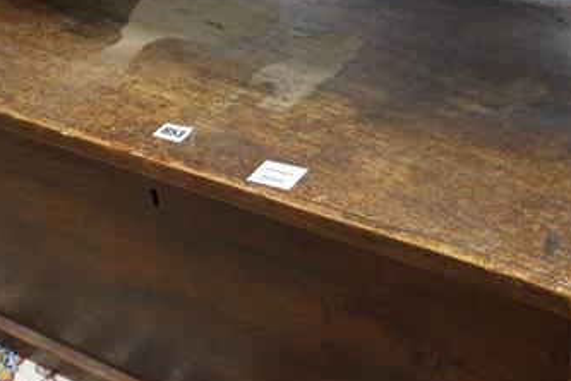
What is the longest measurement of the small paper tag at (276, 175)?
0.05 m

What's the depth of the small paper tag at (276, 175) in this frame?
1.84 m

